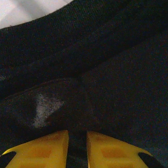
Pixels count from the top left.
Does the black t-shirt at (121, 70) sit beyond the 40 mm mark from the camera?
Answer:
yep
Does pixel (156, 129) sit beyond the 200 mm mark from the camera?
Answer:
nope
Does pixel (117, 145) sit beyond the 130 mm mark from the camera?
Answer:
nope
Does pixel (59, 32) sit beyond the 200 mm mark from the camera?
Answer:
nope
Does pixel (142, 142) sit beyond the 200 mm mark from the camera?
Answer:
nope
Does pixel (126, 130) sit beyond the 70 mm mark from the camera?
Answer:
yep
